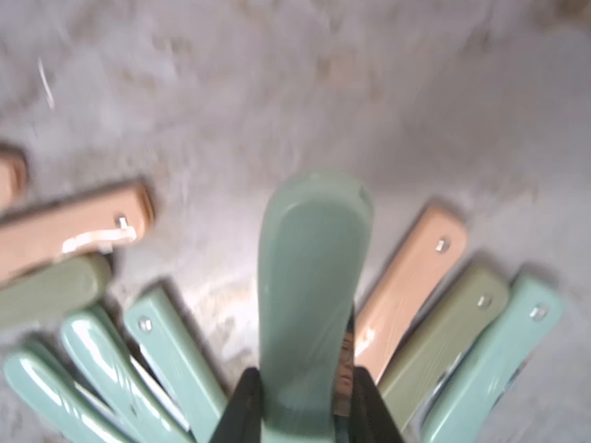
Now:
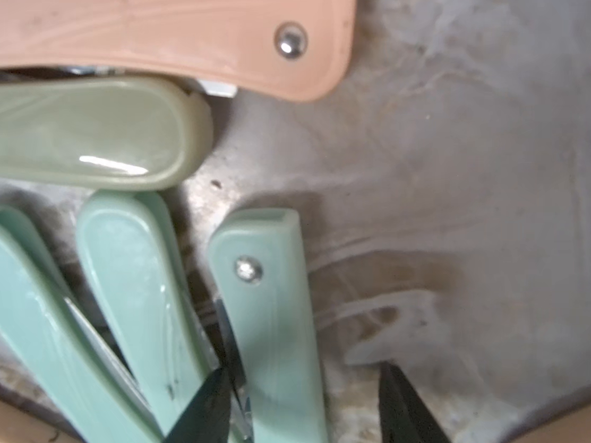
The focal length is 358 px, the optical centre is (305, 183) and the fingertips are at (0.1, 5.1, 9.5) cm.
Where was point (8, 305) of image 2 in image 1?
[40, 393]
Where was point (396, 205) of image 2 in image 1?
[204, 265]
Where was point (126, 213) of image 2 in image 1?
[82, 319]
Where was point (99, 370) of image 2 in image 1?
[97, 416]
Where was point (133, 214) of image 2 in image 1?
[85, 318]
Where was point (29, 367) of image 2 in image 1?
[59, 428]
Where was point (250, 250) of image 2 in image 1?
[142, 312]
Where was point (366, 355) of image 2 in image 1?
[232, 348]
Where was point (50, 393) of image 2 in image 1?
[74, 441]
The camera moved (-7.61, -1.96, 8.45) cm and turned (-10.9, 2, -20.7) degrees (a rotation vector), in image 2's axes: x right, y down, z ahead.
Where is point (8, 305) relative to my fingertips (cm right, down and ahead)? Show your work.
In image 1: (40, 393)
Lens distortion: small, but non-square pixels can throw off triangulation
Depth ≈ 8.9 cm
Right of the camera ≈ -7.4 cm
Down from the camera ≈ 2.8 cm
Offset = (right, down, depth) - fingertips = (-7.4, 2.8, 8.9) - (0.1, 5.1, 9.5) = (-7.5, -2.3, -0.6) cm
Between the fingers? no
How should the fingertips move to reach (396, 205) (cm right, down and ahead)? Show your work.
In image 1: (204, 265)
Lens distortion: small
Corrected for the turn = (204, 265) rotated by (10.9, -2, 20.7) degrees = (182, 155)
Disparity in x = 182 - 396 = -214 px
Pixels from centre = 182 - 305 = -123 px
Depth = (focal length × move right - pixels from centre × move ahead) / disparity = (358 × (-7.61) - (-123) × 8.45) / (-214) = (-2724.38 - (-1039.35)) / (-214) = -1685.03 / (-214) = 7.9 cm
Right of the camera = (x - centre x) × depth / focal length = (396 - 305) × 7.9 / 358 = 2.0 cm
Down from the camera = (y - centre y) × depth / focal length = (205 - 183) × 7.9 / 358 = 0.5 cm
Offset = (right, down, depth) - fingertips = (2.0, 0.5, 7.9) - (0.1, 5.1, 9.5) = (1.9, -4.6, -1.6) cm
Between the fingers? no
